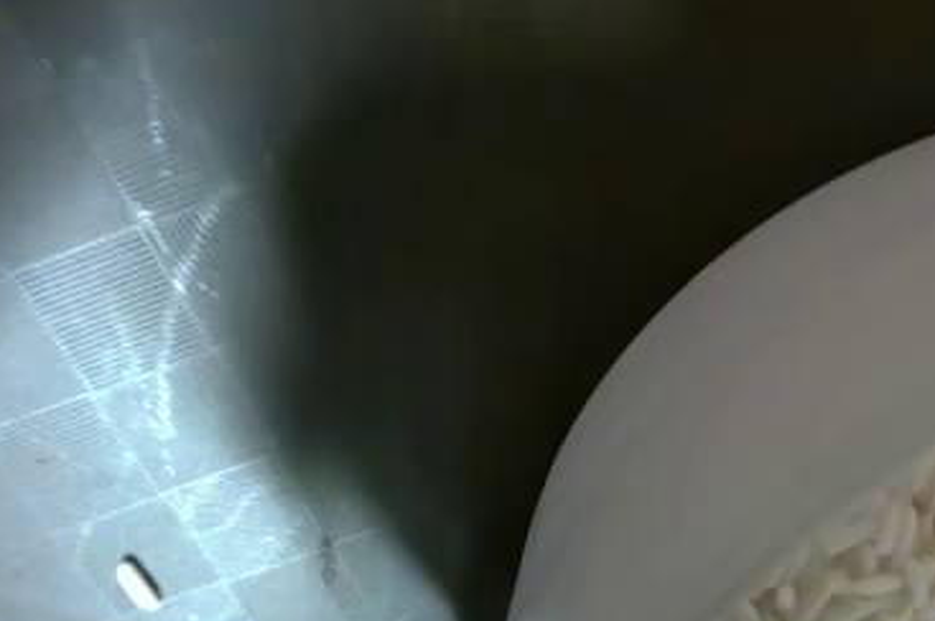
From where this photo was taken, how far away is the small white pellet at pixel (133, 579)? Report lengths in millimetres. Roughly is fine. Approx. 90 mm
